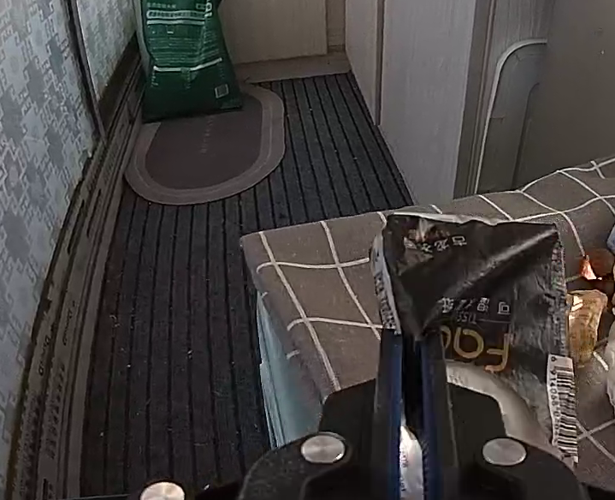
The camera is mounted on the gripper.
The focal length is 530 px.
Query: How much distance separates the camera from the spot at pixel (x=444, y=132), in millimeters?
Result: 697
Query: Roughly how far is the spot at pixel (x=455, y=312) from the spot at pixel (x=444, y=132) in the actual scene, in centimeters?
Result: 61.8
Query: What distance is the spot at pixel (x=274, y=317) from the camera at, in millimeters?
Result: 229
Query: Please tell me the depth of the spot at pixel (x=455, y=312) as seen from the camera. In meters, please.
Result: 0.124
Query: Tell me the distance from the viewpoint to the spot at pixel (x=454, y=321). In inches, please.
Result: 4.9
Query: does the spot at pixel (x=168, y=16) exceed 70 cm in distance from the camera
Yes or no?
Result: Yes.
